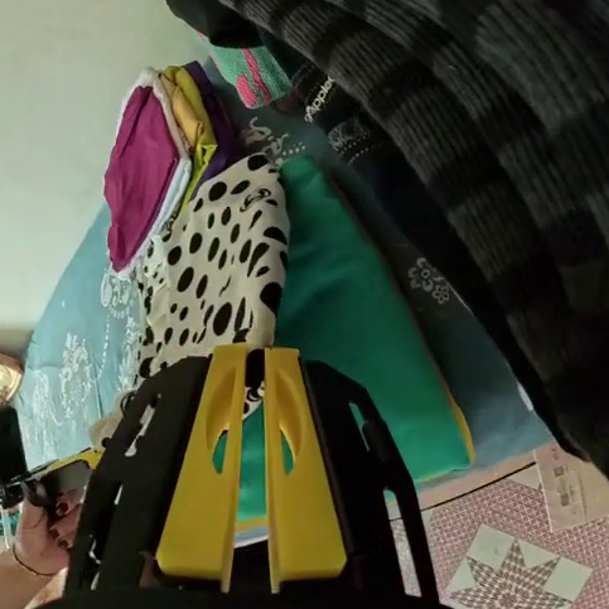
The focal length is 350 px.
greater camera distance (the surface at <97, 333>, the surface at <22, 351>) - the surface at <22, 351>
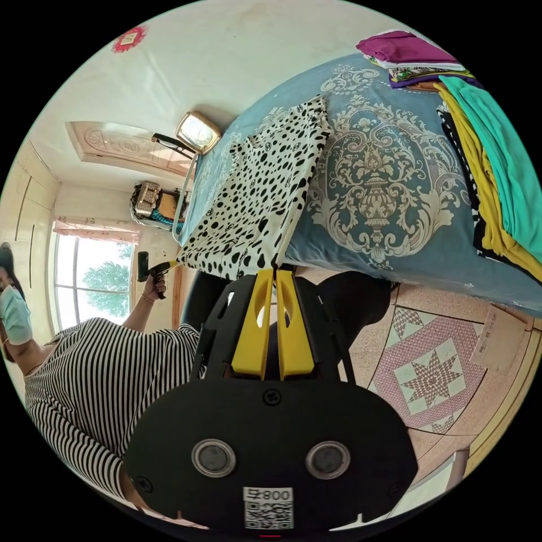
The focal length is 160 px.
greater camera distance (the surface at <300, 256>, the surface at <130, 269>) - the surface at <130, 269>
